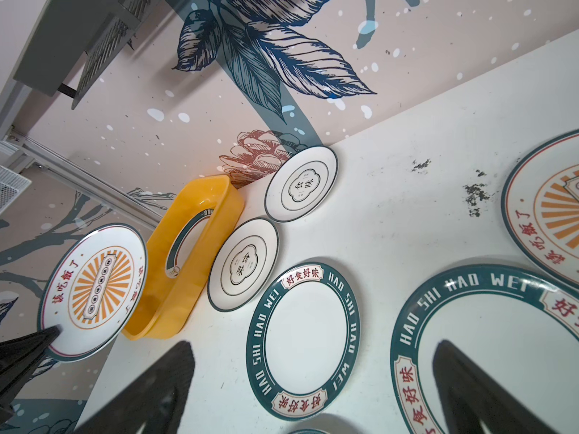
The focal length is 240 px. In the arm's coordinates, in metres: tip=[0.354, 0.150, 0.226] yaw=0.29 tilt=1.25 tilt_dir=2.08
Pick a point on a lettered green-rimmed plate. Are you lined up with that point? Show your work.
Lettered green-rimmed plate: at (564, 359)
Going straight down, the gripper lands at: (433, 402)
Offset right in the image ≈ 0.109 m
Offset up in the image ≈ 0.020 m
Image right, in the arm's axes = (cos(yaw), sin(yaw)) = (cos(0.29), sin(0.29)) = (0.958, 0.286)
Image up, in the arm's axes = (-sin(yaw), cos(yaw)) = (-0.286, 0.958)
Move = offset right × image right + offset up × image up = 0.109 × (0.958, 0.286) + 0.020 × (-0.286, 0.958) = (0.099, 0.050) m
Target = tip + move = (0.354, 0.150) + (0.099, 0.050) = (0.453, 0.200) m
Length of the move = √(0.099² + 0.050²) = 0.111 m
Lined up (within 0.02 m)? 0.111 ≥ 0.02, so no
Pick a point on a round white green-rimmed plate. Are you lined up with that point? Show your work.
Round white green-rimmed plate: at (304, 333)
Going straight down, the gripper lands at: (433, 402)
Offset right in the image ≈ -0.145 m
Offset up in the image ≈ 0.082 m
Image right, in the arm's axes = (cos(yaw), sin(yaw)) = (cos(0.29), sin(0.29)) = (0.958, 0.286)
Image up, in the arm's axes = (-sin(yaw), cos(yaw)) = (-0.286, 0.958)
Move = offset right × image right + offset up × image up = -0.145 × (0.958, 0.286) + 0.082 × (-0.286, 0.958) = (-0.162, 0.037) m
Target = tip + move = (0.354, 0.150) + (-0.162, 0.037) = (0.192, 0.187) m
Length of the move = √((-0.162)² + 0.037²) = 0.166 m
Lined up (within 0.02 m)? 0.166 ≥ 0.02, so no
